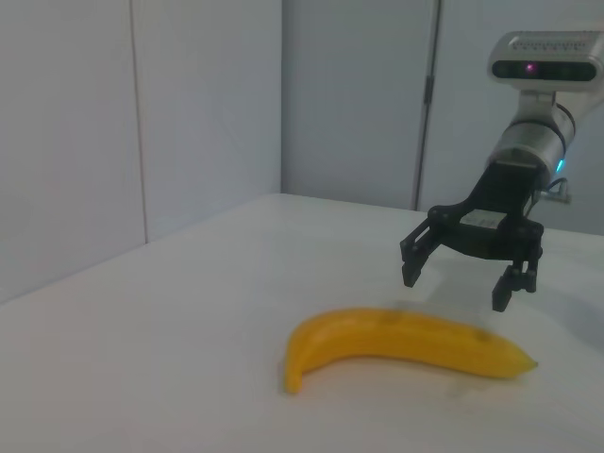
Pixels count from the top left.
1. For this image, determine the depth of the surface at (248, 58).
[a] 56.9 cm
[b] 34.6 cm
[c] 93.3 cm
c
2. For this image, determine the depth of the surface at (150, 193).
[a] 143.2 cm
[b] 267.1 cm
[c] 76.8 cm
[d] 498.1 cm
c
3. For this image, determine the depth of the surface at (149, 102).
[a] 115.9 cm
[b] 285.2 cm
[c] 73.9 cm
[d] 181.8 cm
c
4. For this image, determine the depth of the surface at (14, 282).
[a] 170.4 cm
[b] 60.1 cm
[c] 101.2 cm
b
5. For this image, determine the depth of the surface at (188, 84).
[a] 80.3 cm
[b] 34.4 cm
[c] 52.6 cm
a
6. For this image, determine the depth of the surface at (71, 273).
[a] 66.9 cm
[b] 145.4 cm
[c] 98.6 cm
a
